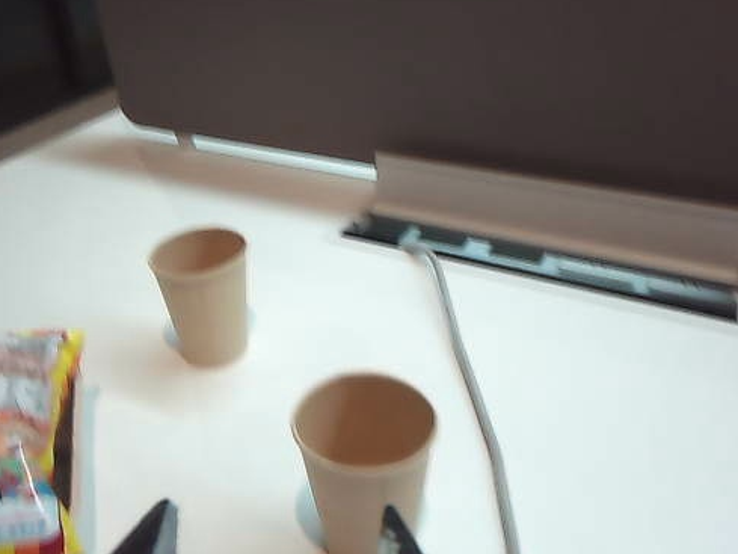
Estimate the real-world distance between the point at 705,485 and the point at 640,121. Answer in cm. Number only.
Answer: 35.0
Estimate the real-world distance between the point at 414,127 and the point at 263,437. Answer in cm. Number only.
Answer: 41.3
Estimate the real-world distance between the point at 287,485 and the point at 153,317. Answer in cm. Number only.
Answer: 23.2
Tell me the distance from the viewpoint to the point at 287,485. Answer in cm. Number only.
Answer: 44.5
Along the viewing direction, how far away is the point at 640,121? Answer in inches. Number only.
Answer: 25.7
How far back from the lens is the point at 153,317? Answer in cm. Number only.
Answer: 60.4
